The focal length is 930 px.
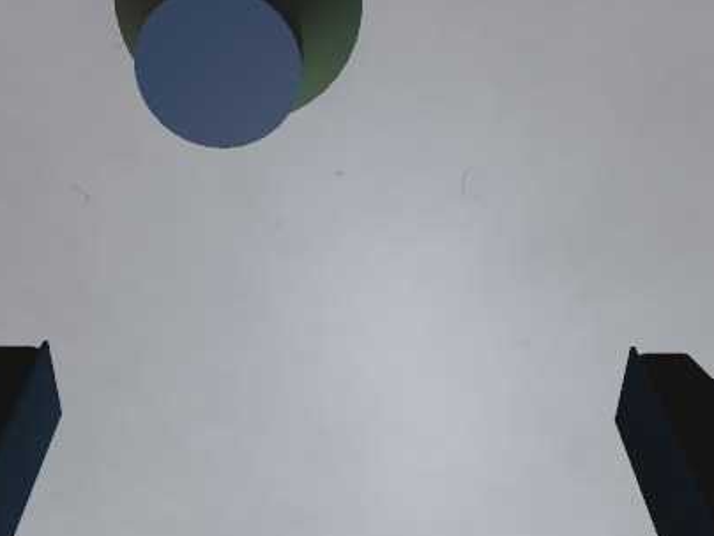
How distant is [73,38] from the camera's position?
30.7 centimetres

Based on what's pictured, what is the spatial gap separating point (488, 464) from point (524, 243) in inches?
4.31

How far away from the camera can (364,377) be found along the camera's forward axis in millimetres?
381

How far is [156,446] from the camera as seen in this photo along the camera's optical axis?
0.397 meters

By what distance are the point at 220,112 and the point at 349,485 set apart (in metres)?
0.271

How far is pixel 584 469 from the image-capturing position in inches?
16.12

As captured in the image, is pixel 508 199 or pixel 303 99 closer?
pixel 303 99

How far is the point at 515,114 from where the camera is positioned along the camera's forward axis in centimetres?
32.6

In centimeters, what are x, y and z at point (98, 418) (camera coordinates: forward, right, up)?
(38.9, -10.9, -6.3)

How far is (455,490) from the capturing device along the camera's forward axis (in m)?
0.414

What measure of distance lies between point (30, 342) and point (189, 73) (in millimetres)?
234

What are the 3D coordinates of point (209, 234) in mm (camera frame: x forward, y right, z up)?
(346, -55, 12)

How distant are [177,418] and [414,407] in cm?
10.0

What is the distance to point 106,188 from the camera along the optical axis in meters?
0.335

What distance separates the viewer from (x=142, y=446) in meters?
0.397
